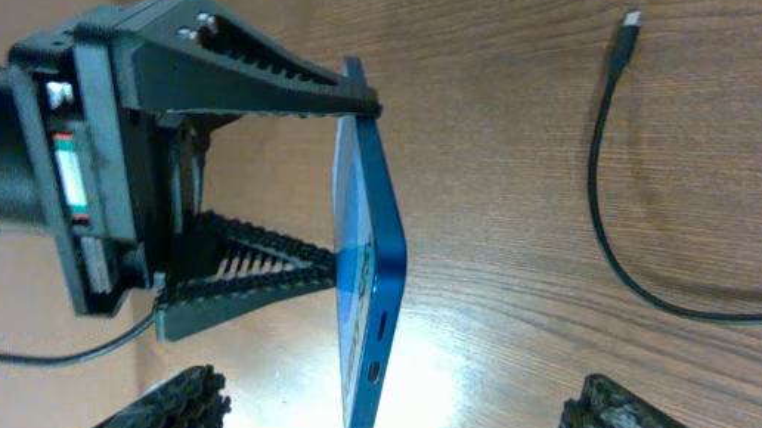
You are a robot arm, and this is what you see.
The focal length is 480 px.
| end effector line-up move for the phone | Left by 0.9 cm, up by 2.1 cm. |
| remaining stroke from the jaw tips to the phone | 3.8 cm. |
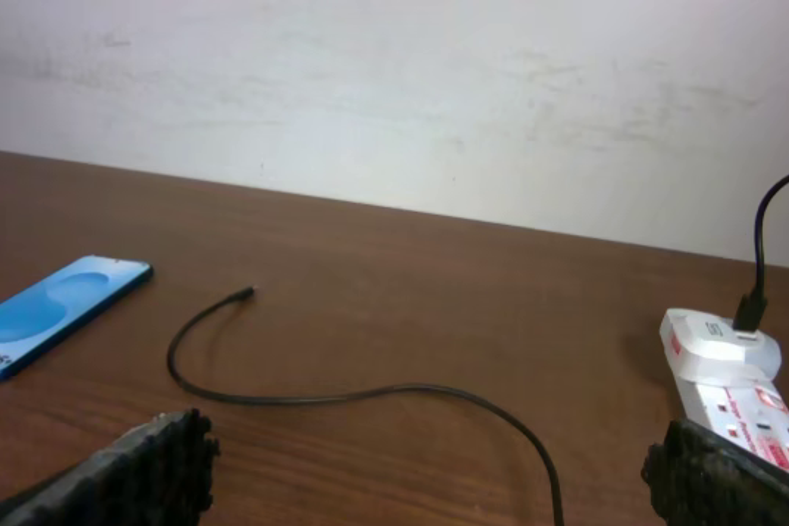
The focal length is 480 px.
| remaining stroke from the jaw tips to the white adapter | 20.1 cm. |
